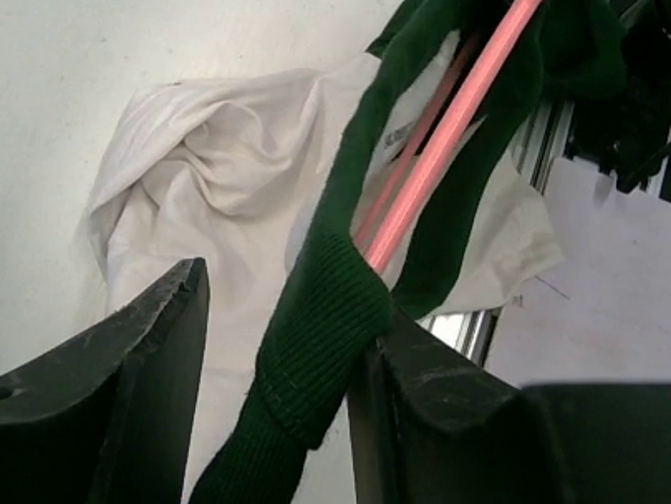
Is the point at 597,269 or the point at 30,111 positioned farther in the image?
the point at 597,269

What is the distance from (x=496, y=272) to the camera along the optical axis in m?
0.46

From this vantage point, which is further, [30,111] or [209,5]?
[209,5]

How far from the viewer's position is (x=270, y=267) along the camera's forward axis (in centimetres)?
44.0

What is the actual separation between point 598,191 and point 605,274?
0.199 ft

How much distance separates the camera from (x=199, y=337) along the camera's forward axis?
14.3cm

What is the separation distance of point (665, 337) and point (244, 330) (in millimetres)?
299

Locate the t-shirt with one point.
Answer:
(229,176)

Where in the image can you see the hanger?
[476, 85]

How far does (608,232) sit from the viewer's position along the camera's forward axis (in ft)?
1.58

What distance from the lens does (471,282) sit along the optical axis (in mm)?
459

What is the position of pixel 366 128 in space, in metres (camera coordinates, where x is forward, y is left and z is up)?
(0.148, -0.007, 0.028)

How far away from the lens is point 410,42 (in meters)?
0.17

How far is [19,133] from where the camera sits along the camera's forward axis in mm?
424

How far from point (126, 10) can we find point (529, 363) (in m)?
0.38

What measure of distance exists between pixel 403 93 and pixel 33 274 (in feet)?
1.09

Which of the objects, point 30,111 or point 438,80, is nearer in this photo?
point 438,80

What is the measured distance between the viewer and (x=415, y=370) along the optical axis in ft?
0.29

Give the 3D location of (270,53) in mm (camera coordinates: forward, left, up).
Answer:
(460, 47, 143)
